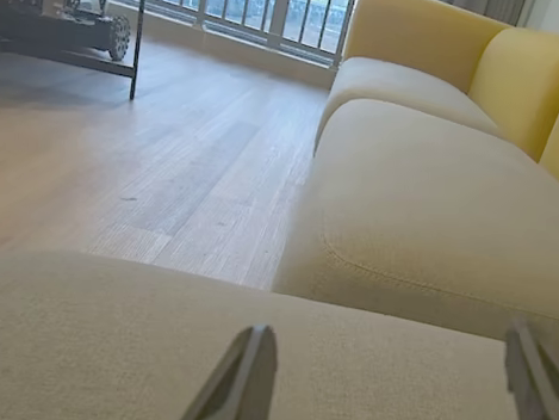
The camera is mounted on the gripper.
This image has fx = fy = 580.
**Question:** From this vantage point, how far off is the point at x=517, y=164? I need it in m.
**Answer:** The camera is 1.294 m from the point at x=517, y=164.

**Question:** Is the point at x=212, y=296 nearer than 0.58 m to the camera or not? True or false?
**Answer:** true

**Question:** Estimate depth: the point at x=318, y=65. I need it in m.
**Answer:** That's 3.875 m.

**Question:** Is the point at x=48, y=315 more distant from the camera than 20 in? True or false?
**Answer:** false

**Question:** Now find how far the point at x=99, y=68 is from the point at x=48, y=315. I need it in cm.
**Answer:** My estimate is 227.4 cm.

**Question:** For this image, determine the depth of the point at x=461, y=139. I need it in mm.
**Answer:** It's 1385 mm away.

